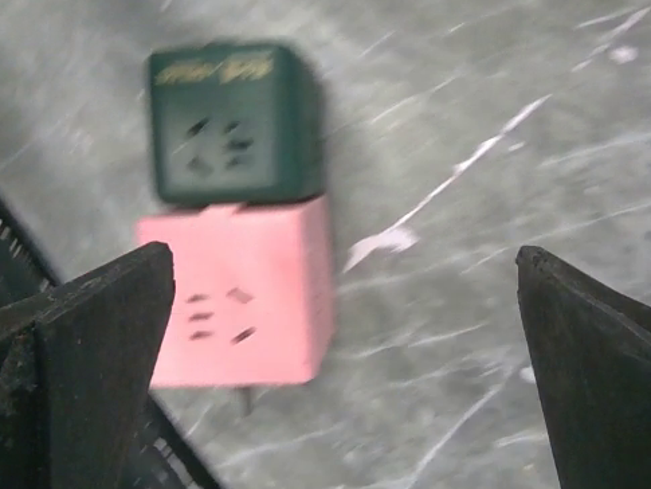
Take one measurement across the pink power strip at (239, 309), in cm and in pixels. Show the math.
True size: about 6.1 cm
Edges: (231, 206), (245, 385)
Size in pixels = sqrt((245 - 231)^2 + (385 - 206)^2) = 180 px
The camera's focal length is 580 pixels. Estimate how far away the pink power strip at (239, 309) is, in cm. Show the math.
Distance = focal length * true size / size in pixels = 580 * 6.1 / 180 = 19.7 cm
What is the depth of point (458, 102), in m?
0.26
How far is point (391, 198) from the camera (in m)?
0.26
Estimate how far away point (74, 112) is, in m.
0.27
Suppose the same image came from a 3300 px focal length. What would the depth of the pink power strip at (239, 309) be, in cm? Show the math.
Distance = focal length * true size / size in pixels = 3300 * 6.1 / 180 = 111.8 cm
